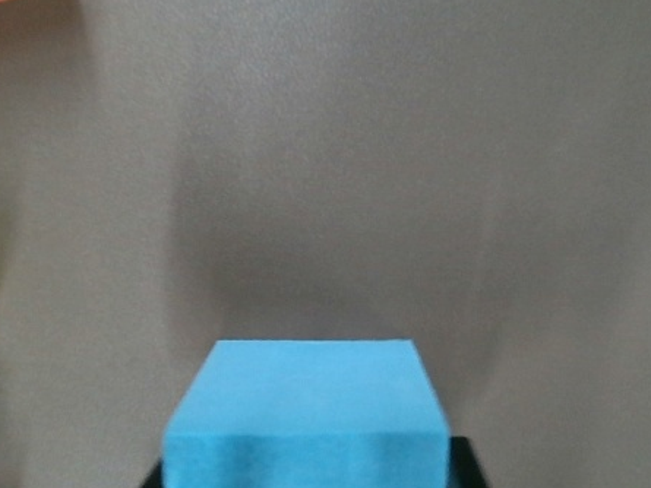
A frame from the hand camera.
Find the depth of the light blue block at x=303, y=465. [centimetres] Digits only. 11.4
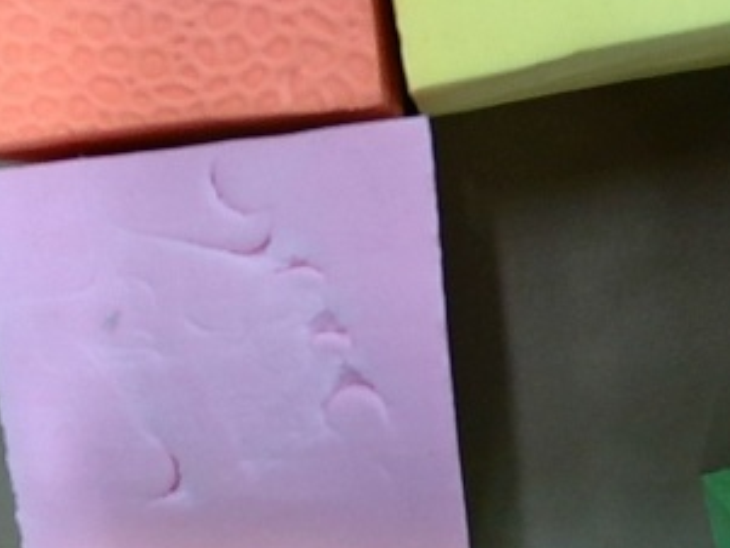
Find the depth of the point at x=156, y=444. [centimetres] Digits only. 12.5
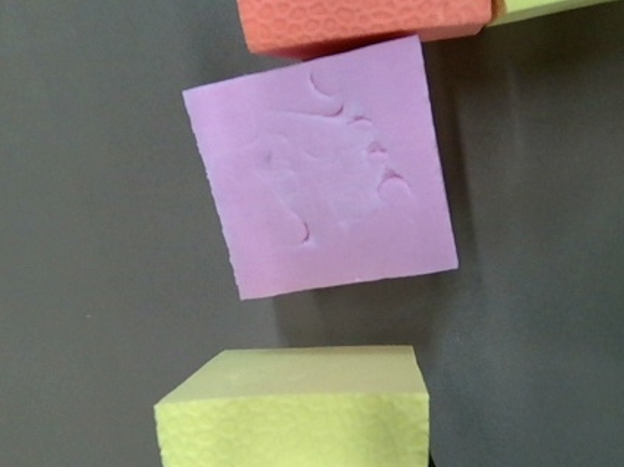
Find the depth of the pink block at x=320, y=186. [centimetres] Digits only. 15.3
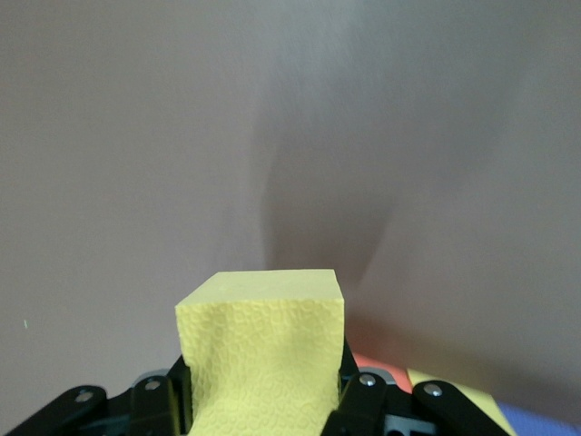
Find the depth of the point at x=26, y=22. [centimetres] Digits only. 22.2
